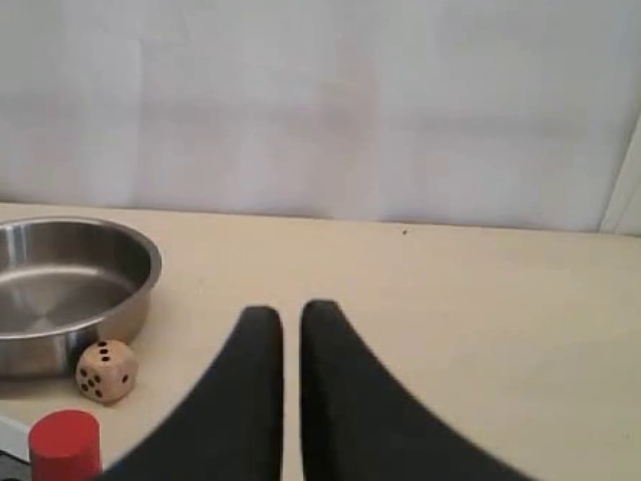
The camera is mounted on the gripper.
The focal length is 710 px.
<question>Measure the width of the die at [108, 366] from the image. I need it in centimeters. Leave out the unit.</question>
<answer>3.8</answer>
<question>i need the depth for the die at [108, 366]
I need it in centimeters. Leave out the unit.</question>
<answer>44.3</answer>
